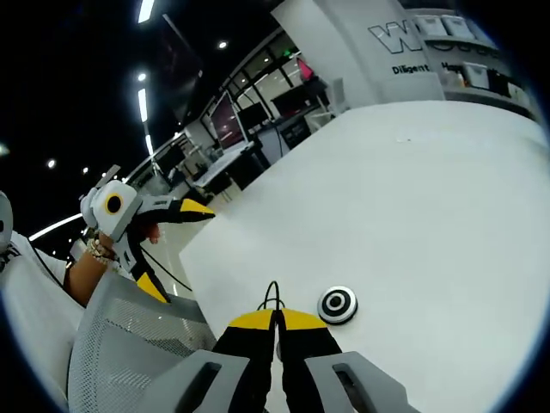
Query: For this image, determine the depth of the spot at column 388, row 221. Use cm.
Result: 23.0
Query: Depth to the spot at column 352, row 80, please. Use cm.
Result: 150.5
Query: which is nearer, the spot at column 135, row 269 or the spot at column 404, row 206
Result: spot at column 135, row 269
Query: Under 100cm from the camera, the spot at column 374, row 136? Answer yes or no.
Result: Yes
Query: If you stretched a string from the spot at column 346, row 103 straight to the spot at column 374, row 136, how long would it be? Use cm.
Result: 173.5
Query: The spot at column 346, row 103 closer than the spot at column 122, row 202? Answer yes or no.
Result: No
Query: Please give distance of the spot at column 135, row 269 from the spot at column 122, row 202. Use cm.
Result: 9.2
